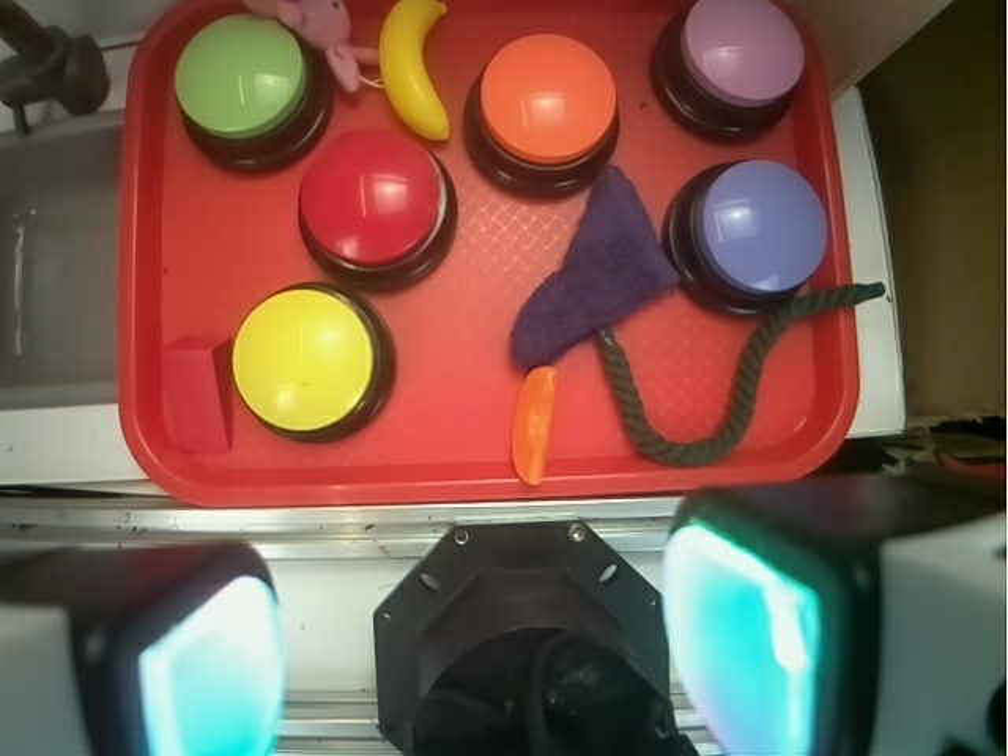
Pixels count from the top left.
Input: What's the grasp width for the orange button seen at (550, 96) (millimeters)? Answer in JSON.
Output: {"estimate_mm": 70}
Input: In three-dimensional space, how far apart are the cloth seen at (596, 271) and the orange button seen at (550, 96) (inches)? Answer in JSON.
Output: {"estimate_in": 3.6}
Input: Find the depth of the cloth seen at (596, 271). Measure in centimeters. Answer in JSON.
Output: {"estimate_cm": 27.4}
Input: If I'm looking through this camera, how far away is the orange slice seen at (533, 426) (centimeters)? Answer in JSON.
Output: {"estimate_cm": 27.0}
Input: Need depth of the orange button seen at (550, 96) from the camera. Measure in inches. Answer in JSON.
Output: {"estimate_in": 10.2}
